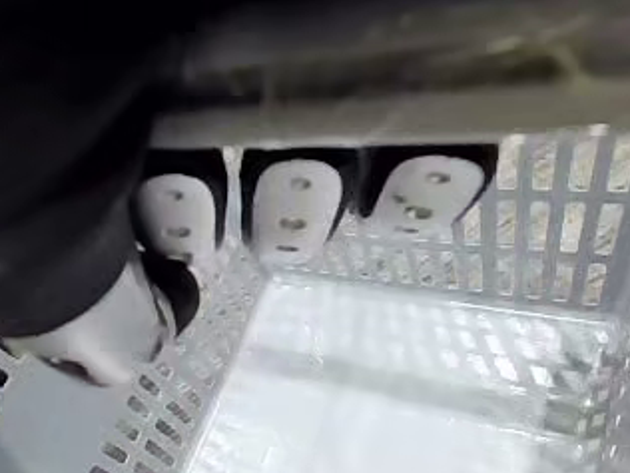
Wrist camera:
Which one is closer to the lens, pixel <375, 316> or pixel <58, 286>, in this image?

Pixel <58, 286>.

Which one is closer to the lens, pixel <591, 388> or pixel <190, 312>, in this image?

Pixel <190, 312>.

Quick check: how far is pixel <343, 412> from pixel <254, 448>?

54 mm.

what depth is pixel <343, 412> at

339 mm.

